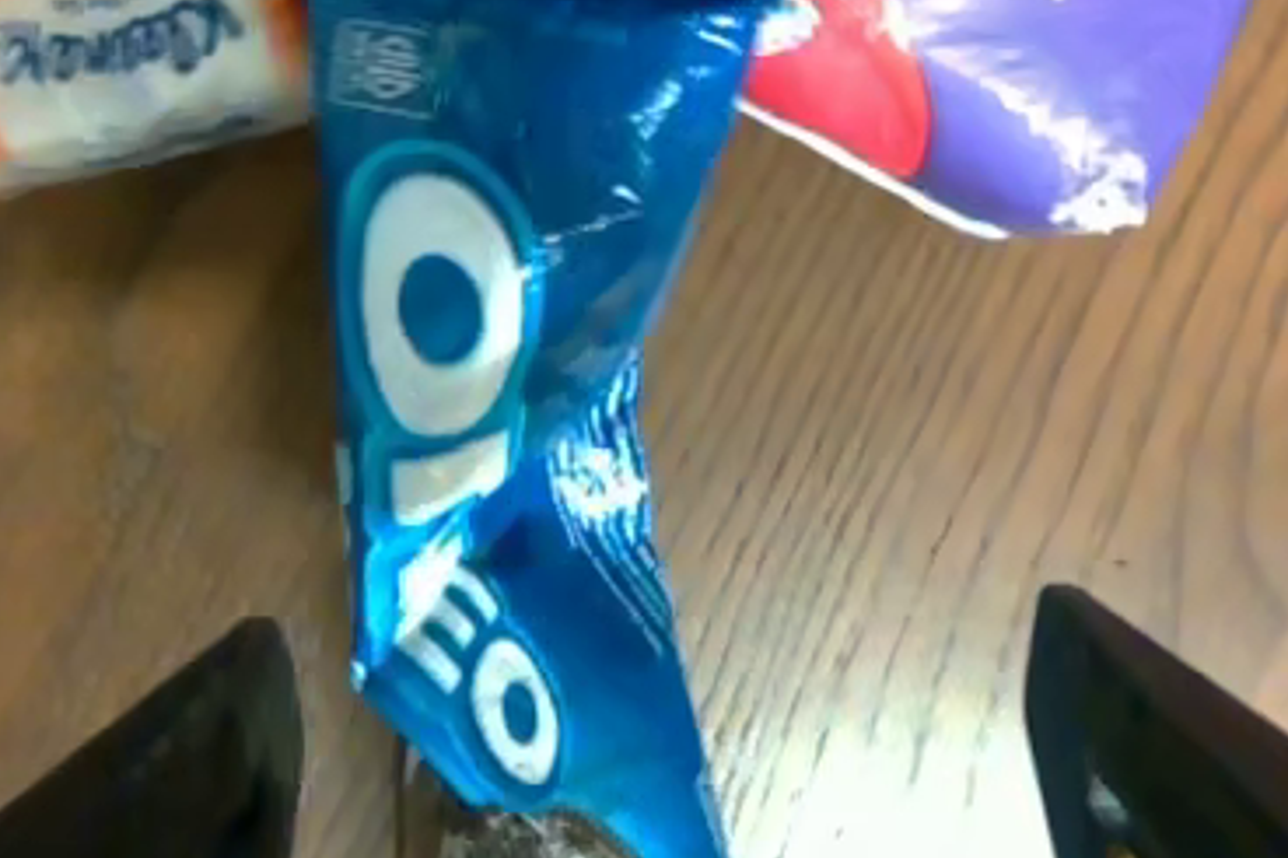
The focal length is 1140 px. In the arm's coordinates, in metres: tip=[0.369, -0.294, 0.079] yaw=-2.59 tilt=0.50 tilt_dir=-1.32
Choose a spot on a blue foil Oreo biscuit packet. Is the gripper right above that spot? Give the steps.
Blue foil Oreo biscuit packet: pixel (488, 436)
Going straight down, the gripper lands at: (565, 572)
Error right in the image ≈ -0.010 m
Error up in the image ≈ 0.019 m
Image right, in the arm's axes = (cos(yaw), sin(yaw)) = (cos(-2.59), sin(-2.59)) = (-0.852, -0.524)
Image up, in the arm's axes = (-sin(yaw), cos(yaw)) = (0.524, -0.852)
Move = error right × image right + error up × image up = -0.010 × (-0.852, -0.524) + 0.019 × (0.524, -0.852) = (0.018, -0.011) m
Goal = tip + move = (0.369, -0.294) + (0.018, -0.011) = (0.387, -0.305) m
Length of the move = √(0.018² + (-0.011)²) = 0.021 m
Lined up (within 0.02 m)? 0.021 ≥ 0.02, so no
